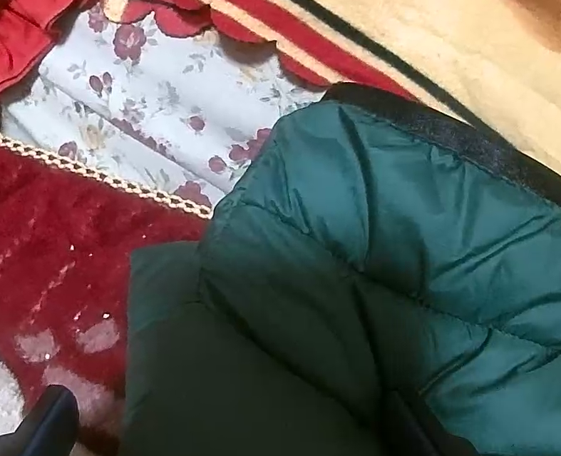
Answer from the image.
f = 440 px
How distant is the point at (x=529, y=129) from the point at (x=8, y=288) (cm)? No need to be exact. 26 cm
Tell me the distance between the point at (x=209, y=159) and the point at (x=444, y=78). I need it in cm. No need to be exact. 13 cm
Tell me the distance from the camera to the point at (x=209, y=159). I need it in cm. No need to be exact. 22 cm
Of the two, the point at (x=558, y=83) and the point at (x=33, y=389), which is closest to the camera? the point at (x=33, y=389)
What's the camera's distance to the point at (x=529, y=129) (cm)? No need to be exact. 20 cm
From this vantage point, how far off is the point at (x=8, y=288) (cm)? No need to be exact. 17 cm
